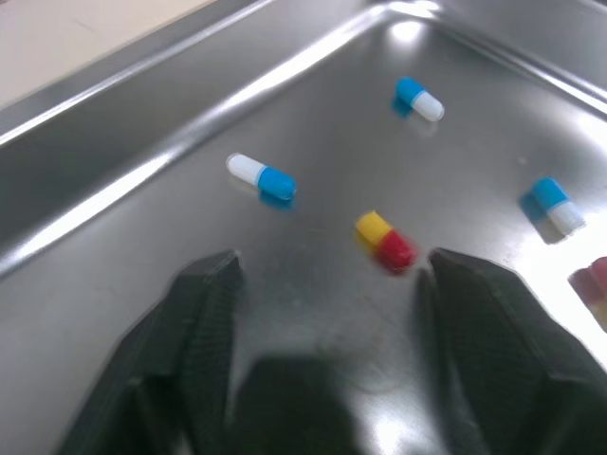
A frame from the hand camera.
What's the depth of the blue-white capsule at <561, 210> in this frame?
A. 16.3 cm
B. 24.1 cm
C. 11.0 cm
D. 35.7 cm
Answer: C.
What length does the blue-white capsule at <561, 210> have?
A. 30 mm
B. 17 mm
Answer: B.
